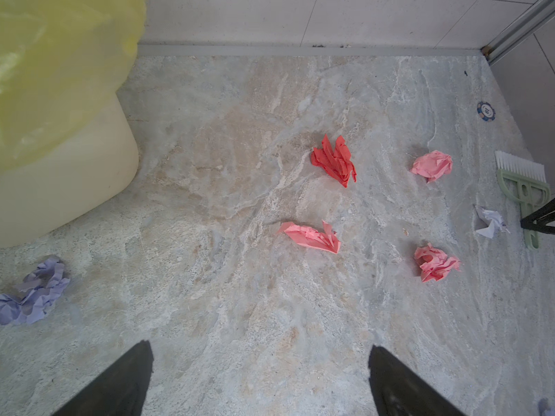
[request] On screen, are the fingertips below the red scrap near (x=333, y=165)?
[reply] Yes.
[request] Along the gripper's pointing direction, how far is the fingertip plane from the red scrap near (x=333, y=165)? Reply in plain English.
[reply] I'd say 26.9 cm.
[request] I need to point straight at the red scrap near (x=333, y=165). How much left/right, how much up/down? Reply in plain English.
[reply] Shift 11.1 cm right and 0.5 cm up.
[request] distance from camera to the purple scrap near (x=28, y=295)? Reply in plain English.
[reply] Approximately 22.6 cm.
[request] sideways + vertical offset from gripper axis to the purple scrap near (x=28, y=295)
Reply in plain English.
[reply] You'd move 22.3 cm left and 7.3 cm down.
